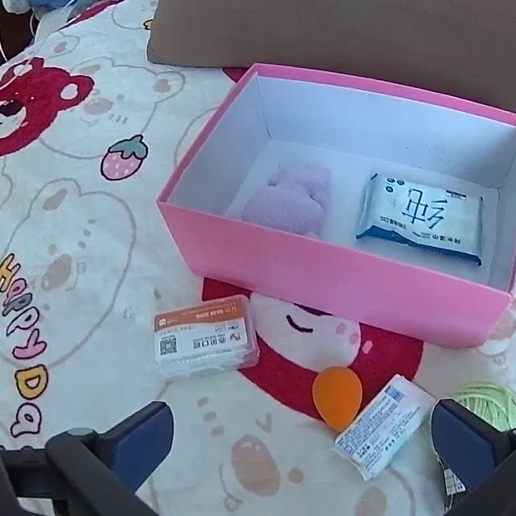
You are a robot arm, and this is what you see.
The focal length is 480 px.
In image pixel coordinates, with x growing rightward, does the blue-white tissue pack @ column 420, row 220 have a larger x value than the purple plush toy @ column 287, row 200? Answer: yes
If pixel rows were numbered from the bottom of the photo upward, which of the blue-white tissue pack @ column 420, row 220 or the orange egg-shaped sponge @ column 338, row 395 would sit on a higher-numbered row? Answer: the blue-white tissue pack
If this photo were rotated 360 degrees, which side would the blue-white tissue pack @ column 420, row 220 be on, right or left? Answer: right
